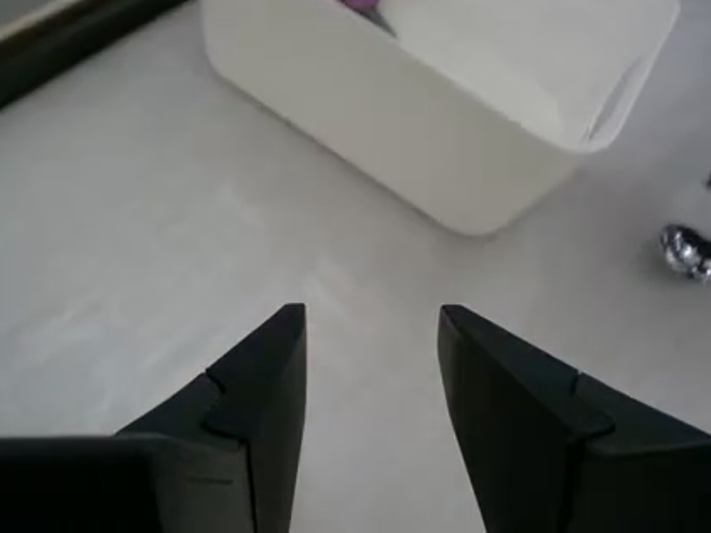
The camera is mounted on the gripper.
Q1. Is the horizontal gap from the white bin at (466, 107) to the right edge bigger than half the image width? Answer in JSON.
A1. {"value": "no"}

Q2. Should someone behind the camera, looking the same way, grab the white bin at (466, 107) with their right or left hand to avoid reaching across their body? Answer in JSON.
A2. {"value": "right"}

